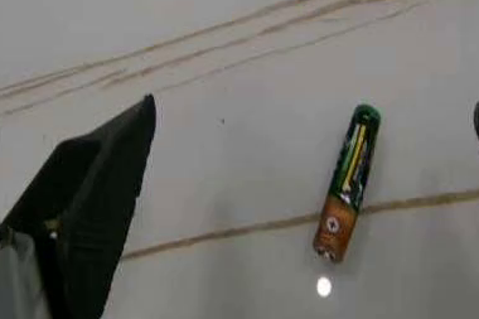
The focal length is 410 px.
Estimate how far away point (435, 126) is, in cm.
14.8
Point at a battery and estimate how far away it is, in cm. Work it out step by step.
Position in the image: (349, 179)
Edges: (331, 177), (365, 187)
Span in the image = √((365 − 331)² + (187 − 177)²) = 35 px
Real span ≈ 1.1 cm
Distance = focal length × real span ÷ span in the image = 410 × 1.1 ÷ 35 = 12.9 cm
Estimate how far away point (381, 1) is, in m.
0.18
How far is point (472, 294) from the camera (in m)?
0.12
